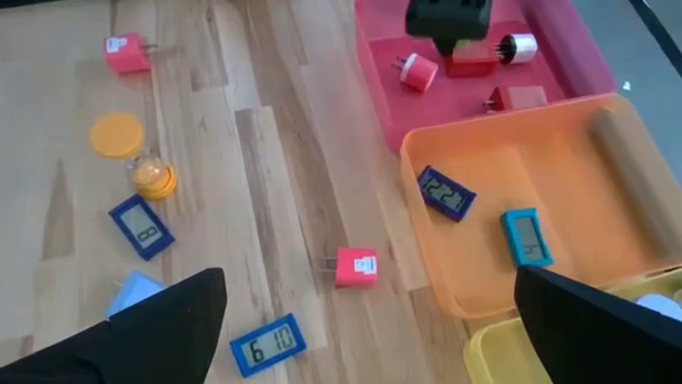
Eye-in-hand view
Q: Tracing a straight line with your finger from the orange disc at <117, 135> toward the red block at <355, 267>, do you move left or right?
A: right
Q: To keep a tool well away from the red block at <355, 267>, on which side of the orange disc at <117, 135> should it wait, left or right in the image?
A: left
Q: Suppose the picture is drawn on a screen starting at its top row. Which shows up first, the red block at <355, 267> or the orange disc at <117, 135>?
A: the orange disc
